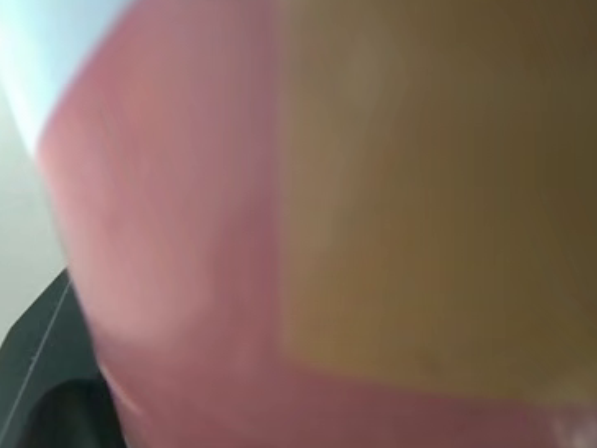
[request] Depth to the tube located at (442,178), please. Measure in mm. Roughly is fine.
[reply] 108 mm.
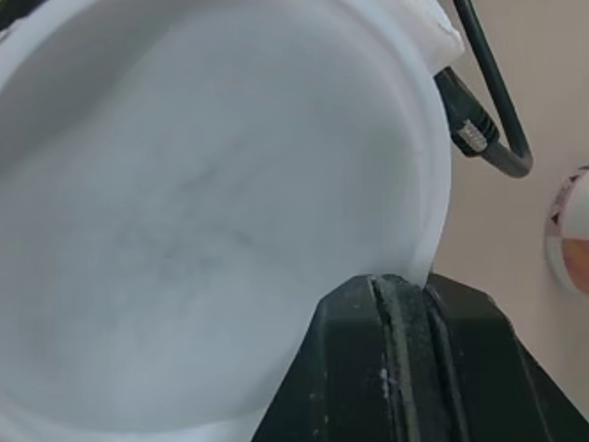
[request] Depth to the white lid located at (179,234), please. Measure in mm. Roughly is fine.
[reply] 105 mm.
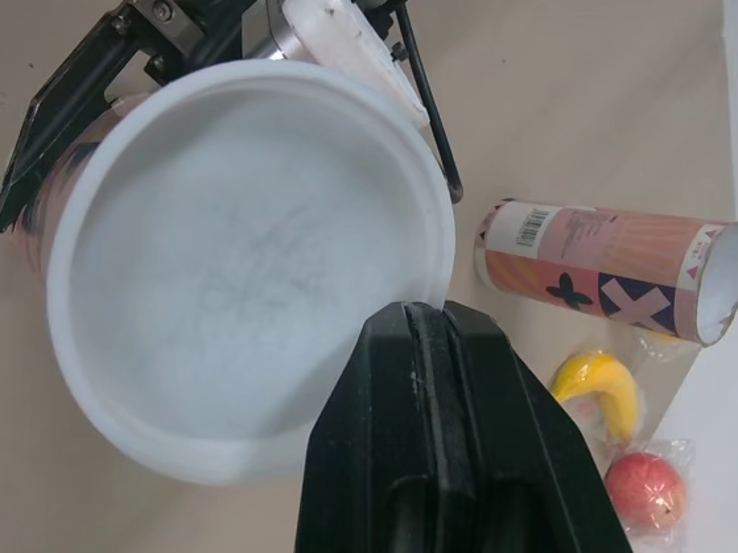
[request] Depth to the lid located at (219,269), please. Measure in mm. Roughly is fine.
[reply] 100 mm.
